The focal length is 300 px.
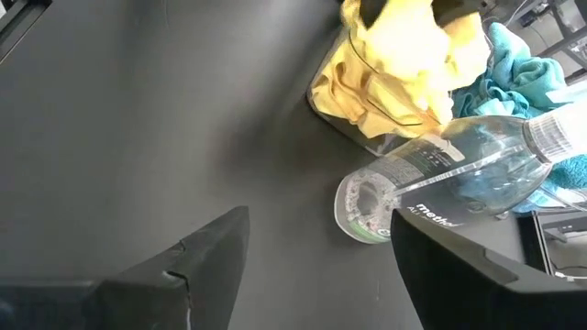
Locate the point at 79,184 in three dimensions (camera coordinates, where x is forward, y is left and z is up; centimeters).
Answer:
(23.3, 17.1, -1.4)

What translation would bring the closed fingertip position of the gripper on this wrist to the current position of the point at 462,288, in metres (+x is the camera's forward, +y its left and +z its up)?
(-0.040, -0.029, -0.010)

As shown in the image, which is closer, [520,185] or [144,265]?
[144,265]

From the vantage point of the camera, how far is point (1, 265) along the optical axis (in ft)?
0.65

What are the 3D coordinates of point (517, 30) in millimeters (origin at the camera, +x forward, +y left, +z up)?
(3222, -2428, 1489)

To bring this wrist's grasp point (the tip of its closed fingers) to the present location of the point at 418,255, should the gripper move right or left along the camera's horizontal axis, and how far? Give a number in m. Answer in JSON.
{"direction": "right", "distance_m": 0.026}

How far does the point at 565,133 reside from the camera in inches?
7.14

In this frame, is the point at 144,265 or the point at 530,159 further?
the point at 530,159

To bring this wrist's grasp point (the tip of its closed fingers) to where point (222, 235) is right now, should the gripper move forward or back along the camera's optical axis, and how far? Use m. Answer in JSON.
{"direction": "back", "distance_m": 0.031}

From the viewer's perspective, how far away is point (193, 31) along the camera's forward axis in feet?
1.11

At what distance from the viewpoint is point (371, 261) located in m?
0.34

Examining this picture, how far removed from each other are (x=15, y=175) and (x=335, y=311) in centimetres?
29.3

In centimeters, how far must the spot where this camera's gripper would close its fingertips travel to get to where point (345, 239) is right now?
23.9

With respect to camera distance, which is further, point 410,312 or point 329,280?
point 410,312

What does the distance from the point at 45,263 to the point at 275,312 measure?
0.594 feet

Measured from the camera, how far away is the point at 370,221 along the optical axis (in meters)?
0.30

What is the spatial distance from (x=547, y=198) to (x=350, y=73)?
12.74 inches

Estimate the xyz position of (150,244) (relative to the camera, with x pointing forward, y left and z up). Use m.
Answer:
(0.242, 0.118, -0.063)

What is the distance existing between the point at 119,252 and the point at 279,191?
0.15 metres

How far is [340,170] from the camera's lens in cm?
36.9

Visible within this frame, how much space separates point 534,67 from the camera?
405 mm

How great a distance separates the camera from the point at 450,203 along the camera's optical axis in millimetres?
232

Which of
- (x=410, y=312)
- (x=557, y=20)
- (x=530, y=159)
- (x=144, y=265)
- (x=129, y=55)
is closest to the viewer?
(x=144, y=265)

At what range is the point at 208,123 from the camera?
0.31 m

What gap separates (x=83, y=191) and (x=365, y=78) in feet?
0.91

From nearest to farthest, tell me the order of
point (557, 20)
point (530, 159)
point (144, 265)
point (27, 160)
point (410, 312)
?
point (144, 265), point (530, 159), point (27, 160), point (410, 312), point (557, 20)

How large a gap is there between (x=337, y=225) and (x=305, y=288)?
0.08 m
